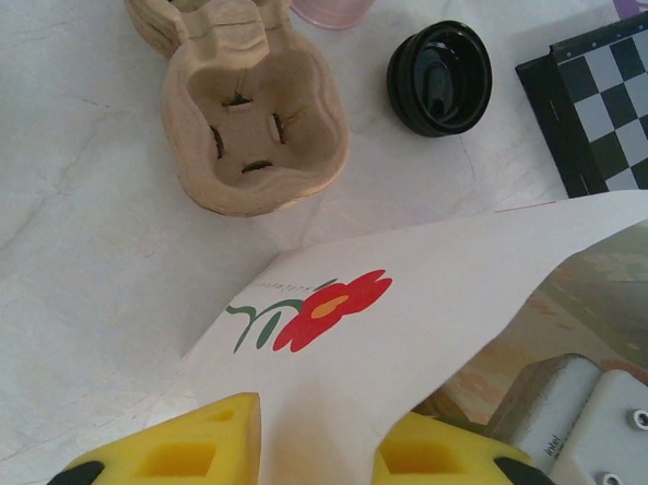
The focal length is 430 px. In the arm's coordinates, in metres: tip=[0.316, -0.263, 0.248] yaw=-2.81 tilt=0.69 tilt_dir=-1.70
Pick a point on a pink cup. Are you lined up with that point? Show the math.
Pink cup: at (326, 8)
Where the gripper would land, going straight down: (295, 414)
Error right in the picture ≈ 0.101 m
Error up in the picture ≈ 0.270 m
Picture right, in the arm's axes = (cos(yaw), sin(yaw)) = (cos(-2.81), sin(-2.81)) = (-0.946, -0.326)
Picture up, in the arm's axes = (-sin(yaw), cos(yaw)) = (0.326, -0.946)
Move = error right * picture right + error up * picture up = 0.101 * (-0.946, -0.326) + 0.270 * (0.326, -0.946) = (-0.008, -0.288) m
Goal = tip + move = (0.316, -0.263) + (-0.008, -0.288) = (0.308, -0.551) m
Length of the move = sqrt((-0.008)^2 + (-0.288)^2) = 0.288 m
Lined up (within 0.02 m)? 0.288 >= 0.02, so no
